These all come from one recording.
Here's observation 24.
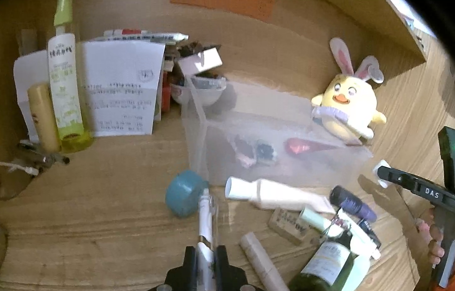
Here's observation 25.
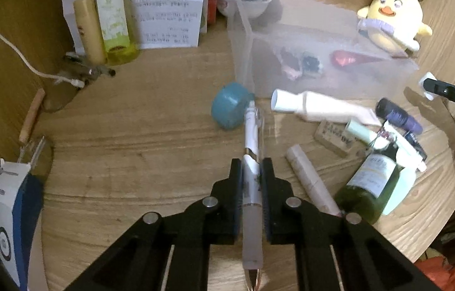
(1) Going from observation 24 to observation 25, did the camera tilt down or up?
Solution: down
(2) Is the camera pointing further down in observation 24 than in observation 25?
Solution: no
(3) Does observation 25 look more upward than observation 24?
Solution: no
